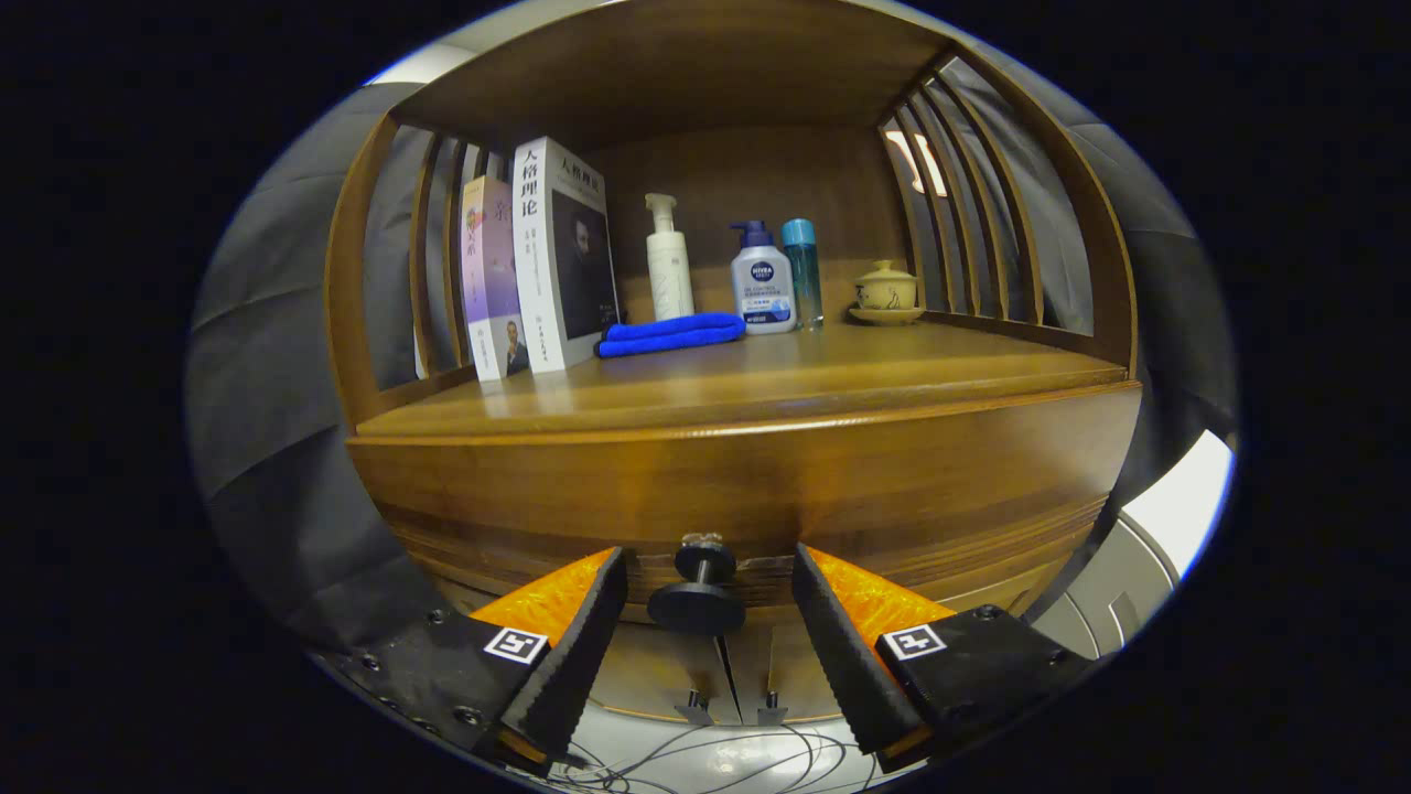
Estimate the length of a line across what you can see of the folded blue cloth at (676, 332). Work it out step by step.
Real size: about 13.3 cm
Opposite edges: (600, 343), (745, 324)
Size in pixels = sqrt((745 - 600)^2 + (343 - 324)^2) = 146 px
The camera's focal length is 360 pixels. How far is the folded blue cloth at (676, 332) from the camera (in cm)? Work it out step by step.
Distance = focal length * real size / size in pixels = 360 * 13.3 / 146 = 32.8 cm
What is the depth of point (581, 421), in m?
0.145
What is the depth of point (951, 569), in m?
0.139
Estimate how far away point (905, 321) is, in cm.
33.9
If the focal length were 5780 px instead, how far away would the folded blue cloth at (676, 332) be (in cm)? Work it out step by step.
Distance = focal length * real size / size in pixels = 5780 * 13.3 / 146 = 526.5 cm
